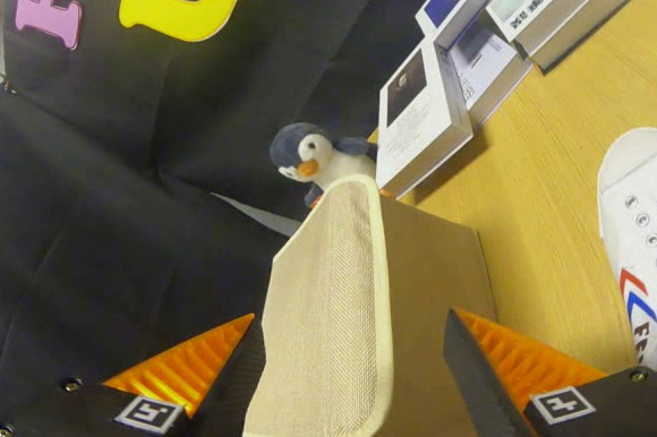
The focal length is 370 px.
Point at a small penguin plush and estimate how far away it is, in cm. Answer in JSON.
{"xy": [312, 157], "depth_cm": 59.4}
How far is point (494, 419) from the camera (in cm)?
7.3
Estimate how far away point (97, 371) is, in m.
0.60
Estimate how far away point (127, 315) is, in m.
0.76
